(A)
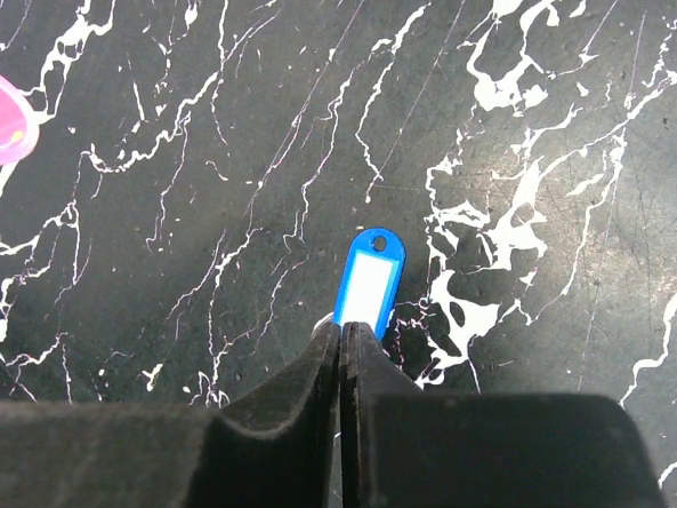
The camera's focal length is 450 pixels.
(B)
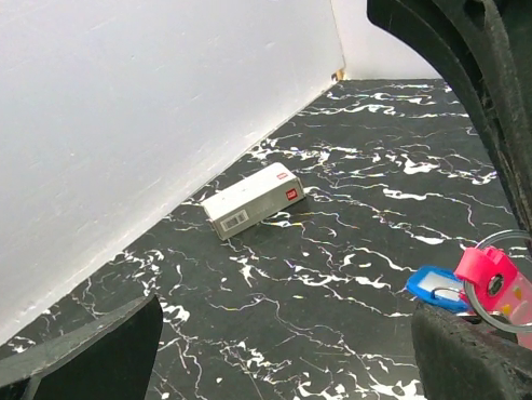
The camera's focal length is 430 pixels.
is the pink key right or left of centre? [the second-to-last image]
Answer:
left
